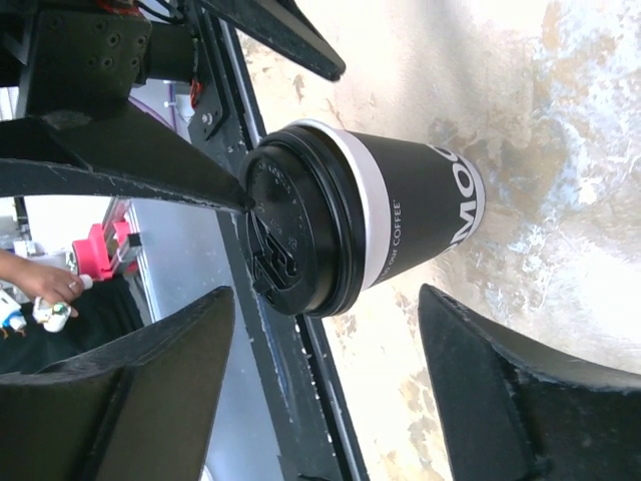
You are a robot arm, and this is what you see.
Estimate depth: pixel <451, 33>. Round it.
23 cm
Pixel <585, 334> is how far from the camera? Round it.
20 cm
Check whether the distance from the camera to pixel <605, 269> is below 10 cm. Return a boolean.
false
